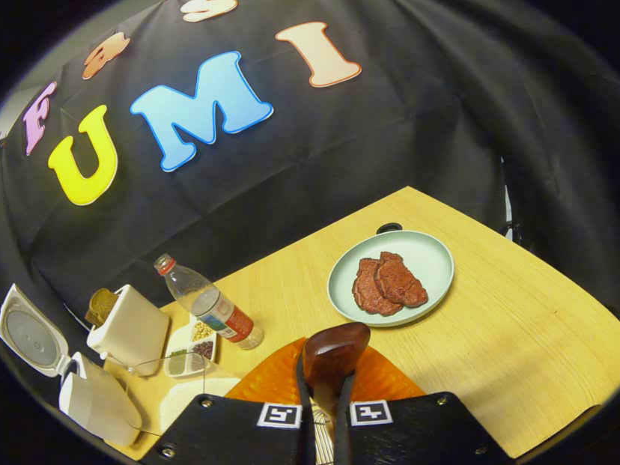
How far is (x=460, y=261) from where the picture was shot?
0.32 m

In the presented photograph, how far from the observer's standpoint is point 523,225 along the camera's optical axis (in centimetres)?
55.6

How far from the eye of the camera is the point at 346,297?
366 millimetres

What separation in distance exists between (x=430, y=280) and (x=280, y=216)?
18.26 inches

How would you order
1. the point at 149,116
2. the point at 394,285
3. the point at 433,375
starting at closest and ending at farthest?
the point at 433,375 < the point at 394,285 < the point at 149,116

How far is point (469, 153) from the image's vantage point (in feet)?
2.00

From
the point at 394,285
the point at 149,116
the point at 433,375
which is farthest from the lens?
the point at 149,116

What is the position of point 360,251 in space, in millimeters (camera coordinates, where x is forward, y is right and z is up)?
(430, 92, -39)

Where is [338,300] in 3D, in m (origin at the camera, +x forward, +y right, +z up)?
(0.361, 0.043, -0.121)

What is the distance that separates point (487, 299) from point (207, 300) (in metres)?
0.39

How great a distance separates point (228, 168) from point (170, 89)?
1.151 ft

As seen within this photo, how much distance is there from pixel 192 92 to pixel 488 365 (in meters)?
0.87

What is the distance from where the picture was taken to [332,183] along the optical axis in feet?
2.14

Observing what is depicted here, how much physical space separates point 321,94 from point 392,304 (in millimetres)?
597

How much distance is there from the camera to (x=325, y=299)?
39.8 cm

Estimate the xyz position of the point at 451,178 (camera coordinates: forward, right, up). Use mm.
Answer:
(663, 455, 201)

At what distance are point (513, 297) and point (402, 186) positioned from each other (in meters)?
0.52

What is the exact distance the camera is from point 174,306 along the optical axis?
61.1 centimetres

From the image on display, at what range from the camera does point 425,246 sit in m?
0.36

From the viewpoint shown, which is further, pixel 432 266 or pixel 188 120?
pixel 188 120

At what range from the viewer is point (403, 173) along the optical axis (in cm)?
65.8

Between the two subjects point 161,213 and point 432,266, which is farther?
point 161,213

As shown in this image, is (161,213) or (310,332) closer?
(310,332)
